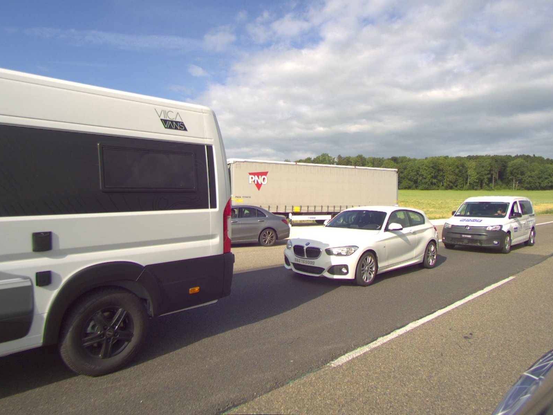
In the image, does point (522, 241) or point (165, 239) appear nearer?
point (165, 239)

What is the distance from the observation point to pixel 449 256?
32.3ft

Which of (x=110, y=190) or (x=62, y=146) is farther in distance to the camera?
(x=110, y=190)

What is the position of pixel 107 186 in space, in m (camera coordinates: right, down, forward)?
(-1.46, -0.17, 2.90)

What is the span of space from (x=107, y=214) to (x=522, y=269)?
8.75 meters

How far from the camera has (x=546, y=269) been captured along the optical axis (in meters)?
8.06

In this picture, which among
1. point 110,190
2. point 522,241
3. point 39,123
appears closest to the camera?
point 39,123

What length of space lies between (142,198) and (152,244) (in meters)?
0.42

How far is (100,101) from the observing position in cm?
294

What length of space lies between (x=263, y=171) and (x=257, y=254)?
39.0 feet

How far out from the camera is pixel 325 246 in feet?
20.5

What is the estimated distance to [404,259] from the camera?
726 cm

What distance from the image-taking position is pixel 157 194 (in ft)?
10.5

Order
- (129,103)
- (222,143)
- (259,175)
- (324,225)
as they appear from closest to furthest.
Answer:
1. (129,103)
2. (222,143)
3. (324,225)
4. (259,175)

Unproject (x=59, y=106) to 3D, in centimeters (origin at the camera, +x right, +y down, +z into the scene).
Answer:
(-178, -80, 272)

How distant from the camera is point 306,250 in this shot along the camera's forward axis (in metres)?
6.39

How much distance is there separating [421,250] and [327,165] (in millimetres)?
16225

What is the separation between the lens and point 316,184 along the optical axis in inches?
911

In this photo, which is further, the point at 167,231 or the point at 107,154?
the point at 167,231

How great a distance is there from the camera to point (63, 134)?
267cm

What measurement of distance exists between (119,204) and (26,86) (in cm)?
112

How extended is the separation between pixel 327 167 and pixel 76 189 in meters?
21.6

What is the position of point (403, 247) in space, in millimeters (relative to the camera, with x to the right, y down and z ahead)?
(2582, 786, 7157)
